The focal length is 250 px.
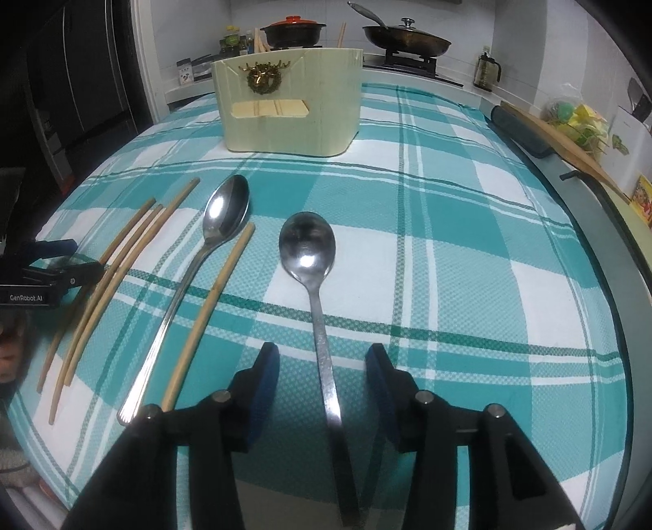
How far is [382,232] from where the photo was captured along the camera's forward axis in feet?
0.582

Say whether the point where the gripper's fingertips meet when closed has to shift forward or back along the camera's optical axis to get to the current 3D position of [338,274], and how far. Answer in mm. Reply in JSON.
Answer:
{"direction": "forward", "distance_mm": 26}

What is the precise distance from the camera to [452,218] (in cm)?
18.8

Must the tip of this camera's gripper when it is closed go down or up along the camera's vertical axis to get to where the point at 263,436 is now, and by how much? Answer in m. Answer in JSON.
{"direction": "down", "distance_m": 0.036}

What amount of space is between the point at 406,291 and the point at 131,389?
180 millimetres

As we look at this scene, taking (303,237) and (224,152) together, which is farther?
(224,152)

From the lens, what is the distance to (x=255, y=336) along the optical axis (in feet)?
0.431

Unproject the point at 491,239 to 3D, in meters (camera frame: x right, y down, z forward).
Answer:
(0.143, -0.036, 0.174)

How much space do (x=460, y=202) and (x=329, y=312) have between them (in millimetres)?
168

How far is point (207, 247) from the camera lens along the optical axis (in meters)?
0.169

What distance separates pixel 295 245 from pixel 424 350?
0.097m

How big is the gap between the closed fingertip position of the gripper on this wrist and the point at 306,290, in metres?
0.039

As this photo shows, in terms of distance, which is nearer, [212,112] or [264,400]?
[264,400]

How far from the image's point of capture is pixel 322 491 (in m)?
0.084

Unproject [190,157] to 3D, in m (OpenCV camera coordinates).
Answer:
(-0.177, -0.166, 0.272)

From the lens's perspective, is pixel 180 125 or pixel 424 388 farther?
pixel 180 125

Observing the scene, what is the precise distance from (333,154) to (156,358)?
25.1 centimetres

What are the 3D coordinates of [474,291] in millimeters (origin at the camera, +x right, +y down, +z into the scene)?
(102, 6, 145)

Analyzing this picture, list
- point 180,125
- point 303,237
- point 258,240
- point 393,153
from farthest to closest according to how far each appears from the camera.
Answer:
point 180,125, point 393,153, point 258,240, point 303,237

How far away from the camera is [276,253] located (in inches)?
6.54

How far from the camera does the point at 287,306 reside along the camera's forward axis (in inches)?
5.59

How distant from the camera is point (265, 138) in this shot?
9.63 inches

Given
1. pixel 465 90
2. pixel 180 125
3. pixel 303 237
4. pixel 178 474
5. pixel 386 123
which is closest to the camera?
pixel 178 474

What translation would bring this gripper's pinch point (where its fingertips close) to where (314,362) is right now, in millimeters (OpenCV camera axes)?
(-5, 4, -7)

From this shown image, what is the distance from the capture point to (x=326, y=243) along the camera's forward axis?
0.509 feet

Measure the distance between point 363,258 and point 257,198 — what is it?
0.110m

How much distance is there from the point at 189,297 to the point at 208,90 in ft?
2.632
